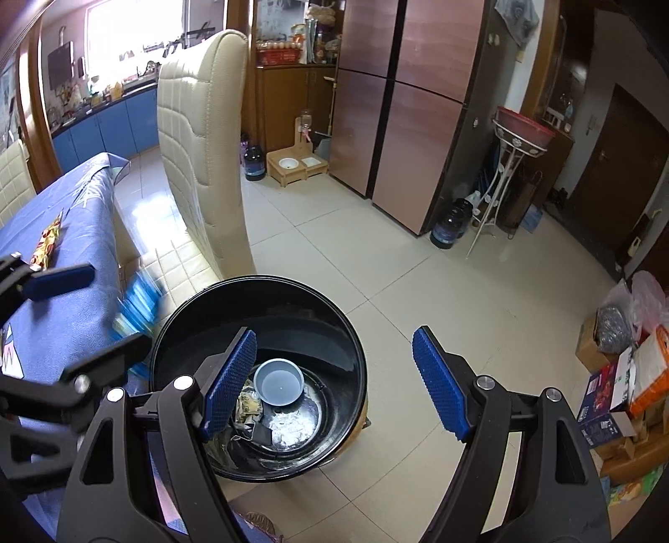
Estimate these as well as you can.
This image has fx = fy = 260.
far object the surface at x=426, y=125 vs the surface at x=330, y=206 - the surface at x=330, y=206
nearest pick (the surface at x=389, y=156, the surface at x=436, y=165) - the surface at x=436, y=165
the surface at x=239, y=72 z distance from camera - 20 centimeters
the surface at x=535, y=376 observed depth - 88 centimeters
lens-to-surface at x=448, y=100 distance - 87 centimeters
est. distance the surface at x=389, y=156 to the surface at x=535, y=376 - 139 centimeters
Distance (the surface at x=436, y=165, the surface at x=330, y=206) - 70 centimeters
